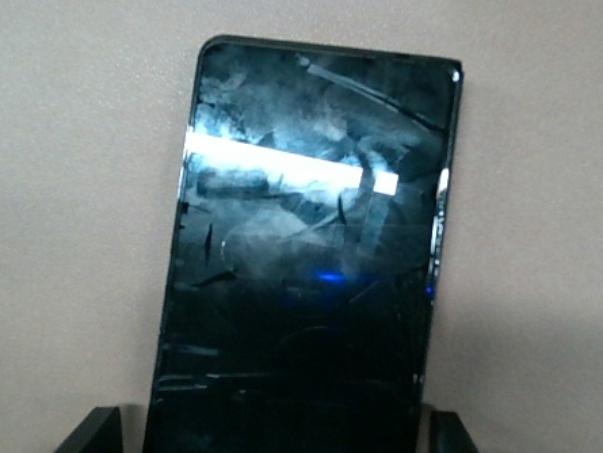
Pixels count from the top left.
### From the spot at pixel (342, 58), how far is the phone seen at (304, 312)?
6.8 cm

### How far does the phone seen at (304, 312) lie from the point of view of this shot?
13.9 cm

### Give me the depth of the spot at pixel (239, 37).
14.4 cm

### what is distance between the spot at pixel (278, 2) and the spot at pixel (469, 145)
6.9 cm

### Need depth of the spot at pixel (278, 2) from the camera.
15.2 cm

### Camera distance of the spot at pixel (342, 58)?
14.0 cm

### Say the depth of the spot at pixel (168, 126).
15.4 cm

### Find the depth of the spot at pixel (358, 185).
13.9 cm

